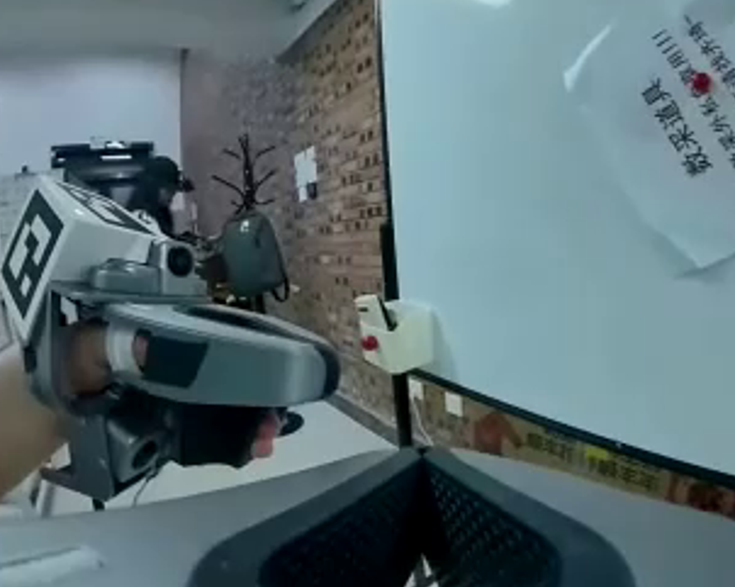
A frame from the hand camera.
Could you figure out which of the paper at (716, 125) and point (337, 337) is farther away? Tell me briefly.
From the camera's viewpoint, the farther of the paper at (716, 125) and point (337, 337) is point (337, 337).
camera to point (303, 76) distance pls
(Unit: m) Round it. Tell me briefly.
In this image, the depth of point (303, 76) is roughly 2.16 m.
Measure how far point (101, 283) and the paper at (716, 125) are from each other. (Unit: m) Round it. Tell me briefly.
A straight line from point (101, 283) to the paper at (716, 125) would be 0.50 m long.
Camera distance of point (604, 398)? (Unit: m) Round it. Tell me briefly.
From the lens, point (604, 398) is about 0.40 m away.
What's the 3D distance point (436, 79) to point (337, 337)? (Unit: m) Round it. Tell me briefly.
The actual distance between point (436, 79) and point (337, 337) is close to 1.79 m.
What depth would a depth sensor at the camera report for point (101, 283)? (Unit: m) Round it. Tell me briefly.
The estimated depth of point (101, 283) from the camera is 0.15 m.
